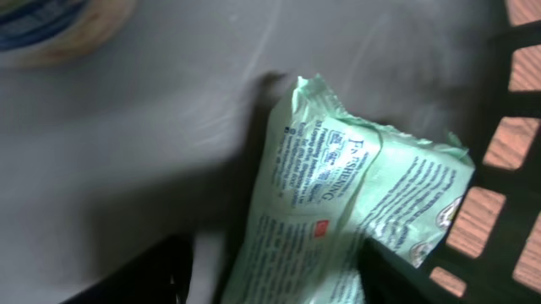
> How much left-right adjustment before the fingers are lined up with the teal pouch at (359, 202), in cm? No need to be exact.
Right by 3cm.
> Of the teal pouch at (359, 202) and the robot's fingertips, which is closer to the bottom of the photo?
The robot's fingertips.
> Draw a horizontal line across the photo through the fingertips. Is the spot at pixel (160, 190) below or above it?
Above.
